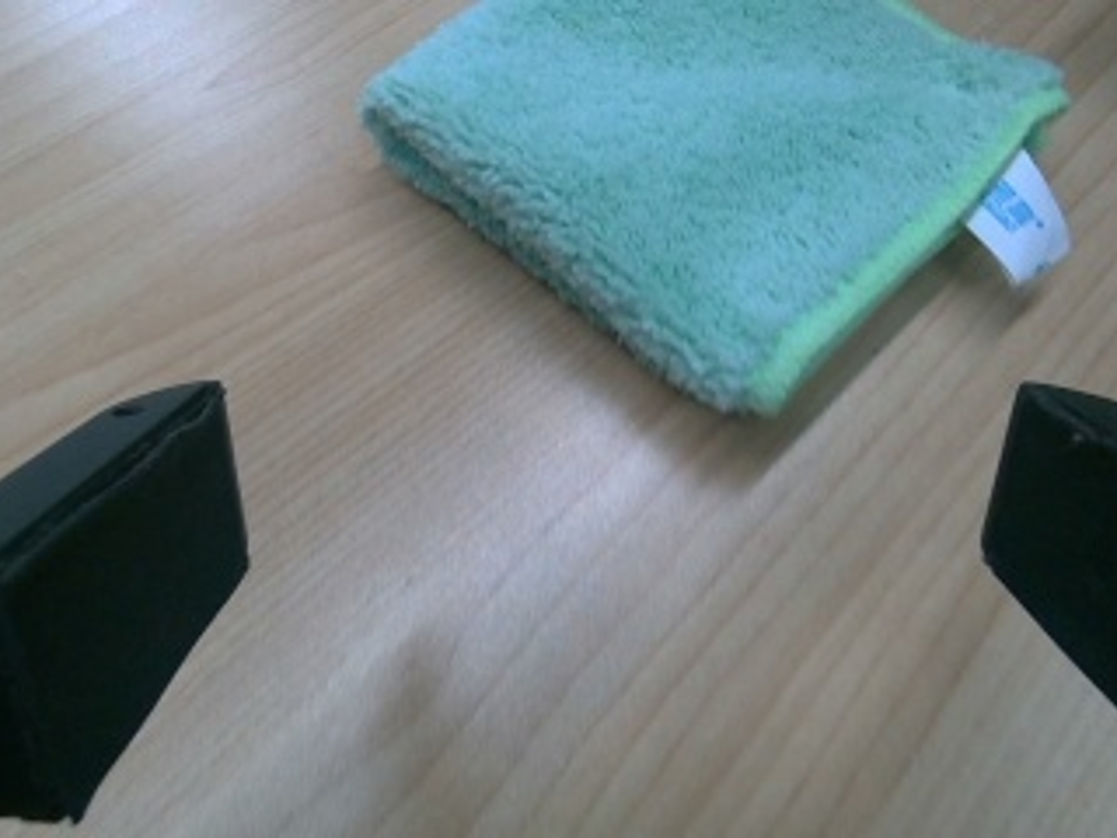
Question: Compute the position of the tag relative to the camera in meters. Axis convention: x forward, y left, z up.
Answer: 0.163, -0.099, 0.044

